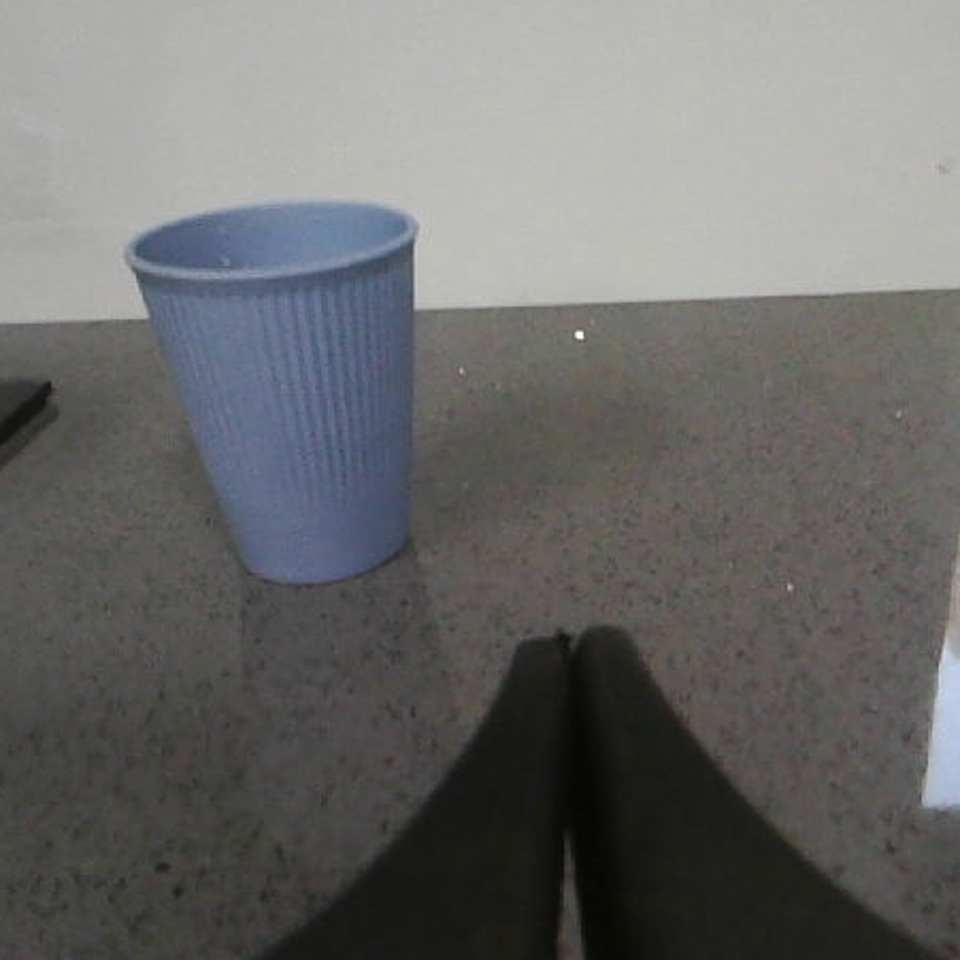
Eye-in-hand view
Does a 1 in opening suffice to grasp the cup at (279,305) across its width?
nope
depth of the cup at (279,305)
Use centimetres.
26.8 cm
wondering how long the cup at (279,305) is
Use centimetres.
11.8 cm
